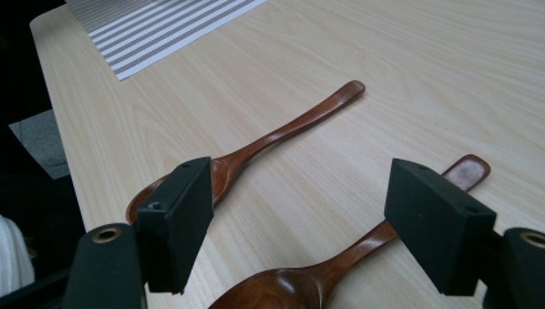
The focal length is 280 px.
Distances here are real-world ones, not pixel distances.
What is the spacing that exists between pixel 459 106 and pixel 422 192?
144 millimetres

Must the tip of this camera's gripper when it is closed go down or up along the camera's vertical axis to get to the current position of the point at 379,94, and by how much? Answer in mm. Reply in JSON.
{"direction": "up", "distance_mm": 52}

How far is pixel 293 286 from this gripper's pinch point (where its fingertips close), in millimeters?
61

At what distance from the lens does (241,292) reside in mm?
138

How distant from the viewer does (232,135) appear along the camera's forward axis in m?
0.214

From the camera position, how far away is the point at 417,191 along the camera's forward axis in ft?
0.280

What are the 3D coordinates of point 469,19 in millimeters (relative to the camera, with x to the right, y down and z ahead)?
(174, -118, 244)

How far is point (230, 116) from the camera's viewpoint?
0.227 meters

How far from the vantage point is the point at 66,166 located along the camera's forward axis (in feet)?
3.833

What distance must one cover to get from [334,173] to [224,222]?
7.6 cm

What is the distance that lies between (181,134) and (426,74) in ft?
0.648

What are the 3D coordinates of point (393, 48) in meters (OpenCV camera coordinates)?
(0.105, -0.091, 0.240)

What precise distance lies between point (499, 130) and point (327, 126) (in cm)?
10.7

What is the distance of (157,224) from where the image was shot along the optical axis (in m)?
0.067

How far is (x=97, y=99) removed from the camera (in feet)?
0.916

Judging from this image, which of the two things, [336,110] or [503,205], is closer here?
[503,205]

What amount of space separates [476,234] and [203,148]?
0.583ft

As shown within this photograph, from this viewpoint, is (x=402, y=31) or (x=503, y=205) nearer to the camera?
(x=503, y=205)

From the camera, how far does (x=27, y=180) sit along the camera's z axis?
1.047 ft

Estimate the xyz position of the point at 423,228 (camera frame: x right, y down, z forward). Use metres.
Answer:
(0.045, 0.022, 0.082)

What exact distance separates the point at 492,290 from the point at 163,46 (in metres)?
0.343

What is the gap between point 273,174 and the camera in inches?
7.33

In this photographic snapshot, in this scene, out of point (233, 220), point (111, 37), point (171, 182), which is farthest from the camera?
point (111, 37)

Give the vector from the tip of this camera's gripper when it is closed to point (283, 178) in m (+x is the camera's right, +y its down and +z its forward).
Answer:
(-0.001, 0.009, 0.071)

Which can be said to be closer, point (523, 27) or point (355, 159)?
point (355, 159)

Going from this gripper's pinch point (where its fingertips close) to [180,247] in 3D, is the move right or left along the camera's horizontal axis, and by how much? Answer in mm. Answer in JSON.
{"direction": "left", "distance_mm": 33}

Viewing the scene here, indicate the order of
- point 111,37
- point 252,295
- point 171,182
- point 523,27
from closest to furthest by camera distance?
1. point 171,182
2. point 252,295
3. point 523,27
4. point 111,37
